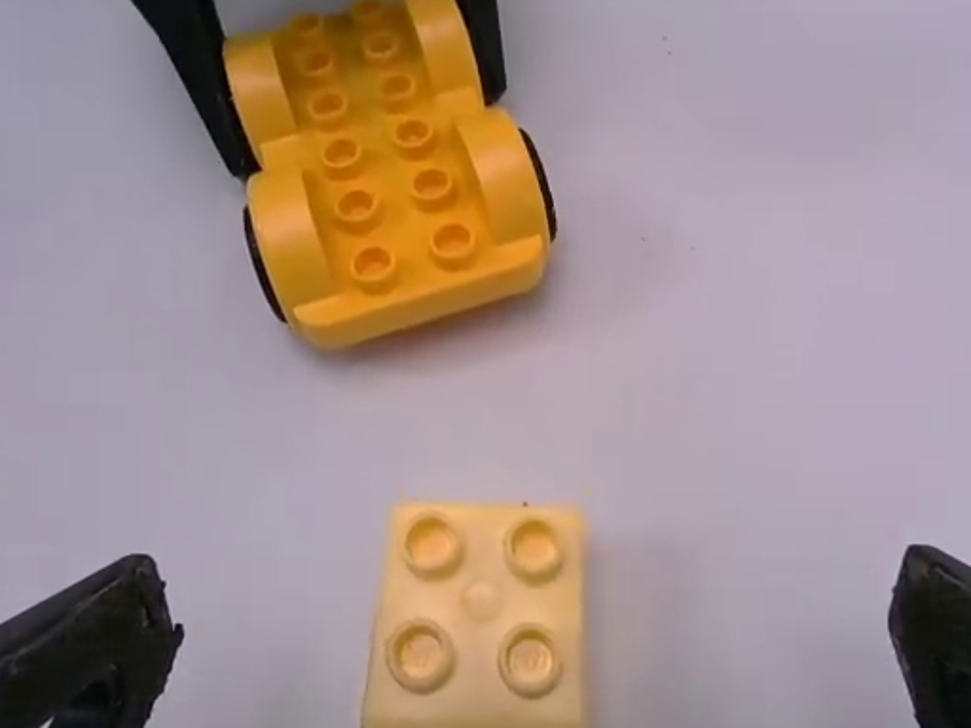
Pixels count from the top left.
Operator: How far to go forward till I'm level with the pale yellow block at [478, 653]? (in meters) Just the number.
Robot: 0.006
